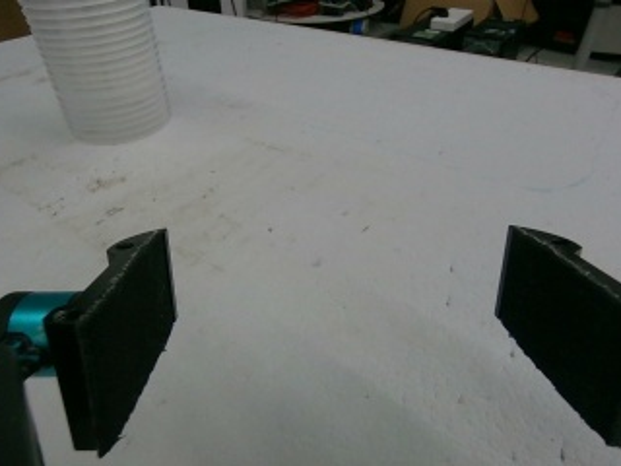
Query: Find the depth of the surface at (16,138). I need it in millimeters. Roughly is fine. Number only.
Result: 275
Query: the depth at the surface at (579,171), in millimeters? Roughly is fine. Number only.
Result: 231
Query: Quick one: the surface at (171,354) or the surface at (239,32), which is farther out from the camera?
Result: surface at (239,32)
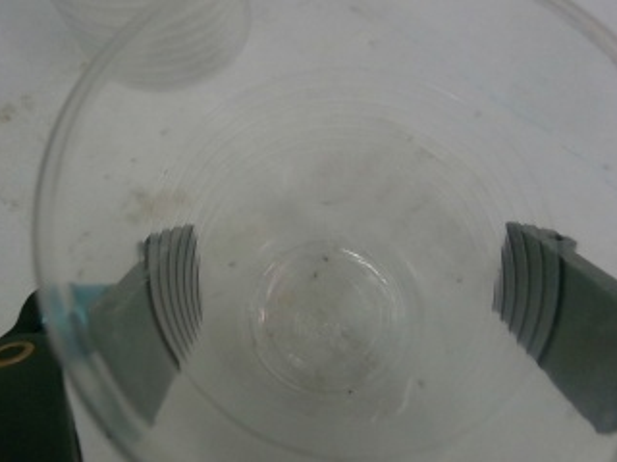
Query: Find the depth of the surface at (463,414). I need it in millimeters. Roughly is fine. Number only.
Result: 119
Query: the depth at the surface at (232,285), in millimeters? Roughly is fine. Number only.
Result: 131
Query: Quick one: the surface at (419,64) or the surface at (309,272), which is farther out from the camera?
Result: surface at (419,64)
